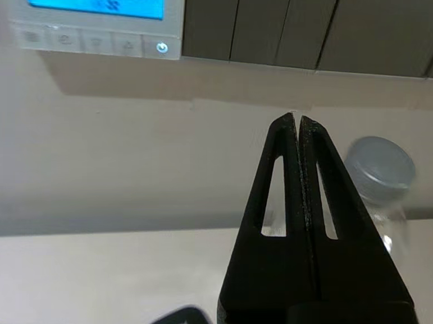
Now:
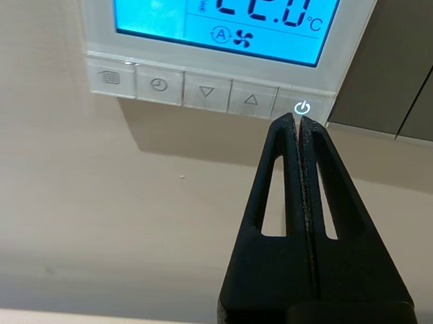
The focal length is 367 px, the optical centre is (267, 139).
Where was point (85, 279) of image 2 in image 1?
[37, 211]
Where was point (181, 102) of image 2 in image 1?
[82, 50]
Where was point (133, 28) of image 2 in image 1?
[40, 2]
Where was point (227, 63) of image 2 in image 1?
[106, 21]
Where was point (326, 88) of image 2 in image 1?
[173, 33]
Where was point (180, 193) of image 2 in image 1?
[99, 124]
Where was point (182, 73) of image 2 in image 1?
[79, 30]
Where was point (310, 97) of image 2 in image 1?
[164, 40]
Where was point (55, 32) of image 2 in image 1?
out of view
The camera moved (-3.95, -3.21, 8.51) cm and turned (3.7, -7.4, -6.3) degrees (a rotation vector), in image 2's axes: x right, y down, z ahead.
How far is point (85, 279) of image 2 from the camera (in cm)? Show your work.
In image 1: (37, 211)
Lens distortion: small
Corrected for the turn = (37, 211) rotated by (-3.7, 7.4, 6.3) degrees = (89, 208)
Shift in y = 208 - 279 = -71 px
Pixels from centre = 208 - 139 = 69 px
Depth = (focal length × move down - pixels from centre × move ahead) / shift = (367 × (-3.21) - 69 × 8.51) / (-71) = (-1178.07 - 587.19) / (-71) = -1765.26 / (-71) = 24.9 cm
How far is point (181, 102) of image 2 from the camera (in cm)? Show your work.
In image 1: (82, 50)
Lens distortion: small
Corrected for the turn = (82, 50) rotated by (-3.7, 7.4, 6.3) degrees = (149, 63)
Shift in y = 63 - 102 = -39 px
Pixels from centre = 63 - 139 = -76 px
Depth = (focal length × move down - pixels from centre × move ahead) / shift = (367 × (-3.21) - (-76) × 8.51) / (-39) = (-1178.07 - (-646.76)) / (-39) = -531.31 / (-39) = 13.6 cm
